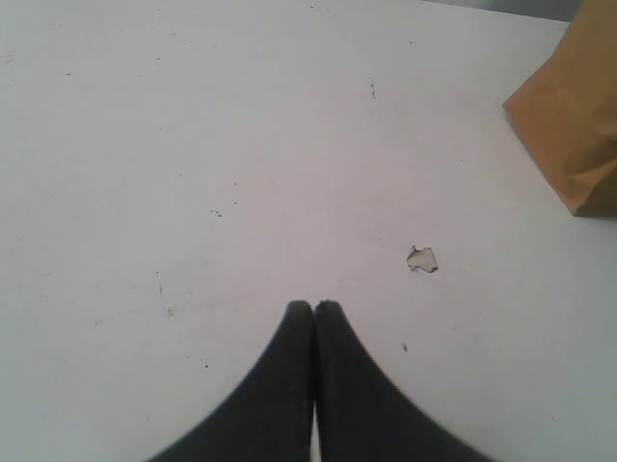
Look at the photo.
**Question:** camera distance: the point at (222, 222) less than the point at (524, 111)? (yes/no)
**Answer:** Yes.

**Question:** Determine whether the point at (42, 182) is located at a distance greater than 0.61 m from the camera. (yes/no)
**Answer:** No.

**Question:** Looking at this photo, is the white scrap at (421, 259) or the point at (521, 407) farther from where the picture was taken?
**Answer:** The white scrap at (421, 259).

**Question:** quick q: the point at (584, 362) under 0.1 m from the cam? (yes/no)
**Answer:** No.

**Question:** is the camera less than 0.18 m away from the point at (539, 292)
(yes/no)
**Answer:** No.

